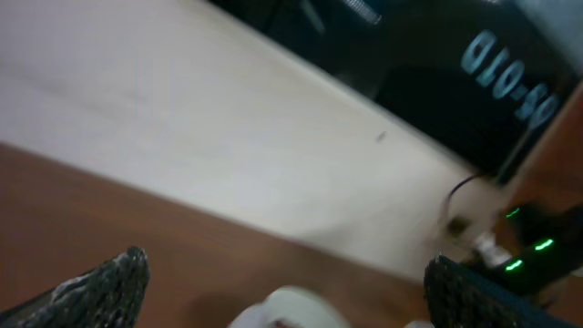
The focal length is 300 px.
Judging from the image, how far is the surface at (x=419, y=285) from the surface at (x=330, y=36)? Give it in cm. 80.9 cm
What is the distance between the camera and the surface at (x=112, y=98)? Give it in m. 0.536 m
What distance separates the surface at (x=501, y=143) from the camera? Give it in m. 0.830 m
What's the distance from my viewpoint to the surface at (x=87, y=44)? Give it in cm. 49.9 cm
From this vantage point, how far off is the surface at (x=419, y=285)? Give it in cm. 94.6 cm
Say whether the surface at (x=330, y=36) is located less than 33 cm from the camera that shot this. no
